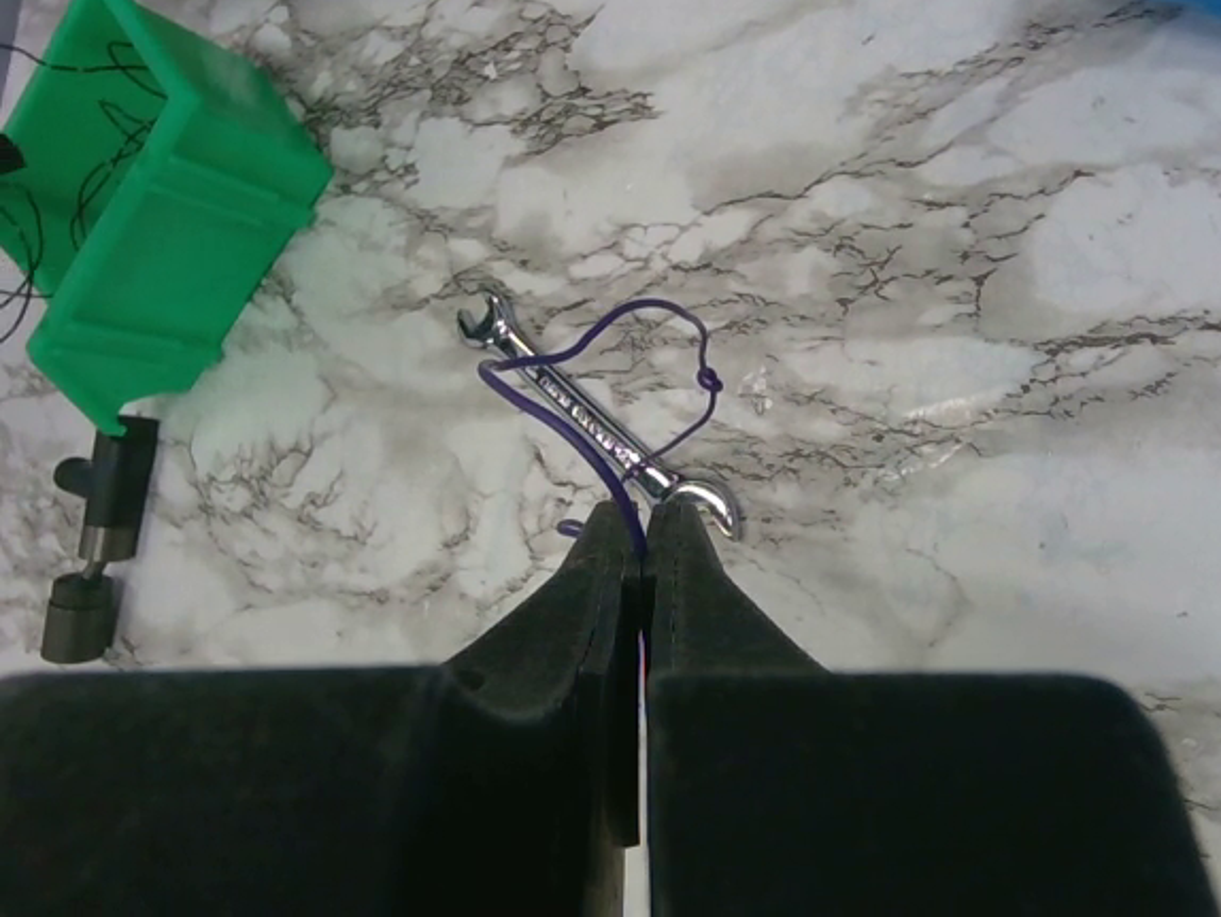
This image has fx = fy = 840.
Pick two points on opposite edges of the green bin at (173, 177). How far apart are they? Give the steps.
Real span ~ 16.2 cm
Edges: (30, 352), (228, 52)
Span in pixels = sqrt((228 - 30)**2 + (352 - 52)**2) = 359 px
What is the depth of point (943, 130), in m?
0.257
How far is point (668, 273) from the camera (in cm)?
29.9
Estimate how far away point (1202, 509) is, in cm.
21.3
